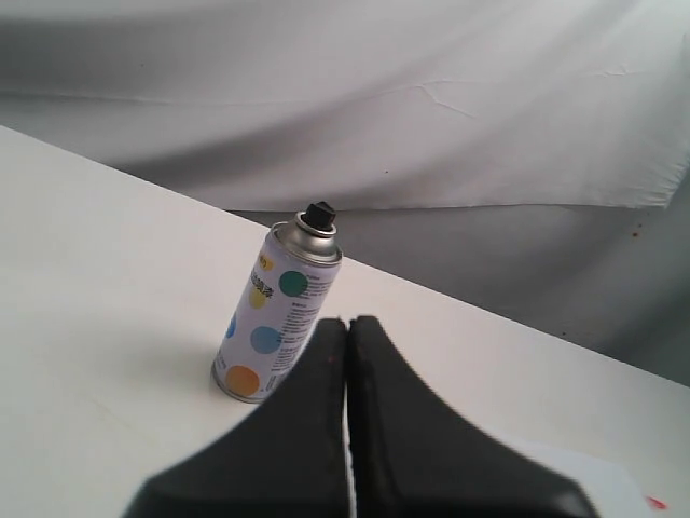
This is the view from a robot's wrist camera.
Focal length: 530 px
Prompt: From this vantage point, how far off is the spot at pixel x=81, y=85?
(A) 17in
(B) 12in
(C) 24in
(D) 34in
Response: D

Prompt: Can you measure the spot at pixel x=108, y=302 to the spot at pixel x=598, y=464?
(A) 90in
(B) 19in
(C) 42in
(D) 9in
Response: B

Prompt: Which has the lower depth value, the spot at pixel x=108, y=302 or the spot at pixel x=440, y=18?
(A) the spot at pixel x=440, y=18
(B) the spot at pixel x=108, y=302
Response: B

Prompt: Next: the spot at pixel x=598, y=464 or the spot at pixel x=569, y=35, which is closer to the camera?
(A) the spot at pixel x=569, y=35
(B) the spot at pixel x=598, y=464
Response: B

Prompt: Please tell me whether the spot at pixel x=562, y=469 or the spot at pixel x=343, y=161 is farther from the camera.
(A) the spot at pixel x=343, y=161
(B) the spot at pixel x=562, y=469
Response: A

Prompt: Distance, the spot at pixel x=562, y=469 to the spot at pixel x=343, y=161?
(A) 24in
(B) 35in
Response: A

